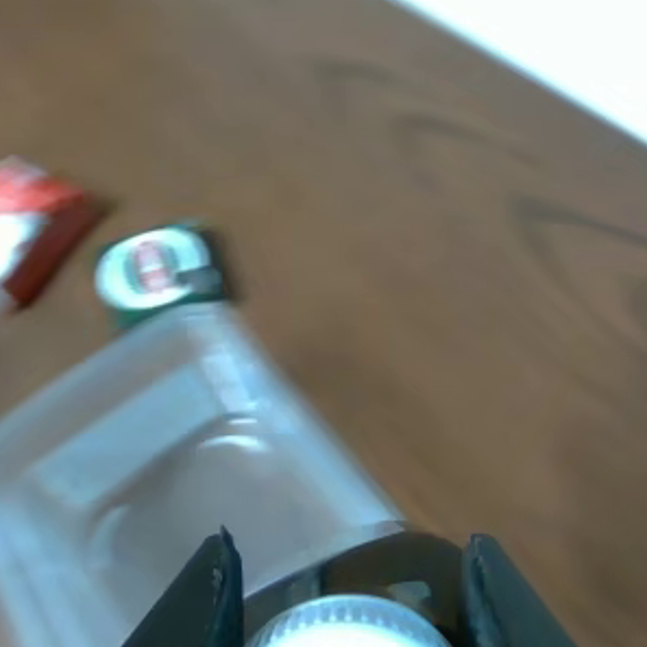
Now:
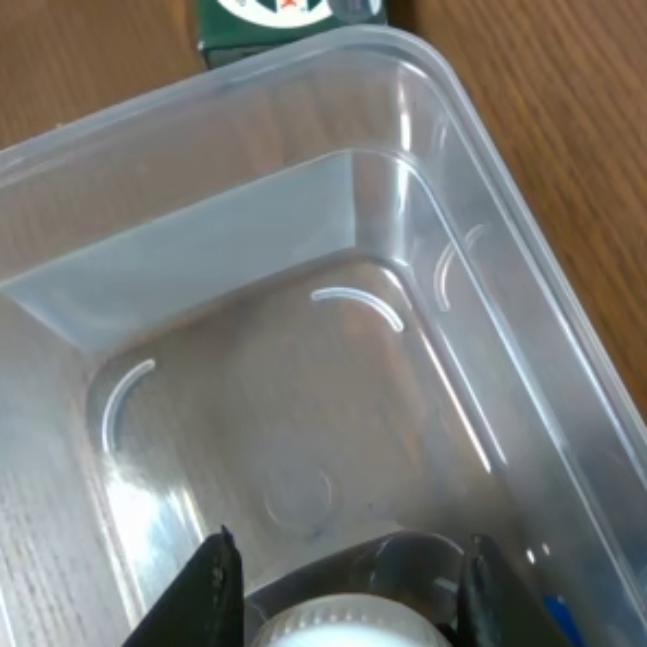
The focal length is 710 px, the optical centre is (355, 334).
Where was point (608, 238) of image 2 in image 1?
[366, 368]
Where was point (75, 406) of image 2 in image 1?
[80, 544]
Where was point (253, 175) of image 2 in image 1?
[151, 383]
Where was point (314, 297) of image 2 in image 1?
[202, 446]
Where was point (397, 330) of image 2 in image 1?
[264, 452]
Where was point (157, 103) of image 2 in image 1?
[99, 361]
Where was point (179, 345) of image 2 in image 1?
[138, 491]
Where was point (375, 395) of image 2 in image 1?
[255, 490]
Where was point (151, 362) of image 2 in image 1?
[121, 509]
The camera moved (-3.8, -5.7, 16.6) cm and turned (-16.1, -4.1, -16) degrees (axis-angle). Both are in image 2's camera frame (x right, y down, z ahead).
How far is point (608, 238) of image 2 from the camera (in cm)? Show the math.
In image 1: (366, 368)
Lens distortion: small
Without the rotation = (366, 368) rotated by (16.1, 4.1, 16) degrees = (436, 177)
Shift in x = 436 - 608 = -172 px
Pixels from centre = 436 - 355 = 81 px
Depth = (focal length * move right - pixels from centre * move ahead) / shift = (710 * (-3.8) - 81 * 16.6) / (-172) = (-2698 - 1344.6) / (-172) = -4042.6 / (-172) = 23.5 cm
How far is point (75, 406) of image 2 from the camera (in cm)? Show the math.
In image 1: (80, 544)
Lens distortion: small
Without the rotation = (80, 544) rotated by (16.1, 4.1, 16) degrees = (126, 267)
Shift in y = 267 - 406 = -139 px
Pixels from centre = 267 - 334 = -67 px
Depth = (focal length * move down - pixels from centre * move ahead) / shift = (710 * (-5.7) - (-67) * 16.6) / (-139) = (-4047 - (-1112.2)) / (-139) = -2934.8 / (-139) = 21.1 cm
